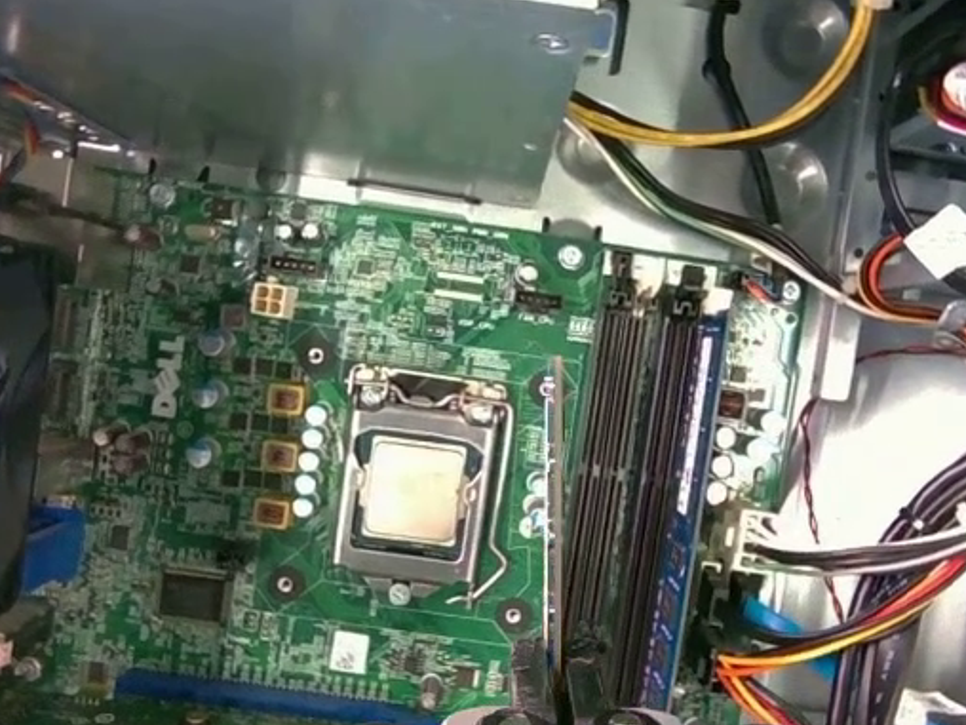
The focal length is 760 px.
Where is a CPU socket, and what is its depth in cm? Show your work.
Position in the image: (425, 446)
Endpoints: (407, 582), (433, 374)
Apparent size = √((433 − 407)² + (582 − 374)²) = 210 px
Physical size ≈ 6.7 cm
Distance from the camera = focal length × physical size / apparent size = 760 × 6.7 / 210 = 24.2 cm
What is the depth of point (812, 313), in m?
0.256
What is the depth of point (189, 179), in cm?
24.8
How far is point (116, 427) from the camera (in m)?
0.242
